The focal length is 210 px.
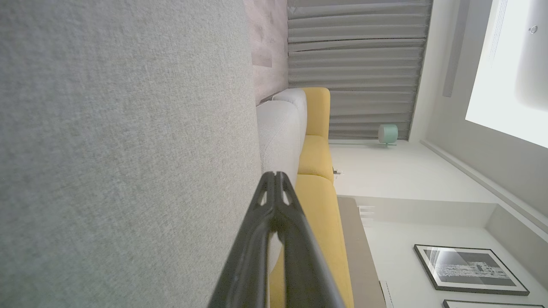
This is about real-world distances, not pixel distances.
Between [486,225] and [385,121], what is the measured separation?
80.38 inches

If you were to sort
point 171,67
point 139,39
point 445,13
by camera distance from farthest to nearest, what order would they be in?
point 445,13, point 171,67, point 139,39

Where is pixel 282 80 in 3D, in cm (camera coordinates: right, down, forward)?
(11.4, -111.0, 278.4)

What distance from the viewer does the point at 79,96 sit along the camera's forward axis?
0.095 meters

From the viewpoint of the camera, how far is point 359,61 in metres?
3.144

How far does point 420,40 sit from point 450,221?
2564 mm

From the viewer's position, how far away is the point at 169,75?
5.97 inches

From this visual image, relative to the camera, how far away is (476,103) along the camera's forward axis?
233.6 centimetres

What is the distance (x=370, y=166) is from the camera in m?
2.586

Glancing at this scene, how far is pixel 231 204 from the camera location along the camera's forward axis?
25.7cm

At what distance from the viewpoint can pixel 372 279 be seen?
1169 millimetres

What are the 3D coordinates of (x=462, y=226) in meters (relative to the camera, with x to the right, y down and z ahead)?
(1.770, 0.597, 1.889)

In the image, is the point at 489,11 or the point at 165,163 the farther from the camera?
the point at 489,11

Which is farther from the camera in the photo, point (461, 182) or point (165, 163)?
point (461, 182)

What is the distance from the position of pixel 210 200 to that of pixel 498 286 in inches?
81.49

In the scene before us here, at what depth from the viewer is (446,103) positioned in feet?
9.443

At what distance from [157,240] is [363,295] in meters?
1.268

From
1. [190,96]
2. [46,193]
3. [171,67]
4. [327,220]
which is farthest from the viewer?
[327,220]

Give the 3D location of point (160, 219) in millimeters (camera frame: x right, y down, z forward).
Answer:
(-79, 39, 145)

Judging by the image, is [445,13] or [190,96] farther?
[445,13]

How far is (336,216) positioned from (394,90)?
112.24 inches

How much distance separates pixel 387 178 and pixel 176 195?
2488 millimetres

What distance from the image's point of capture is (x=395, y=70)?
3.118 meters
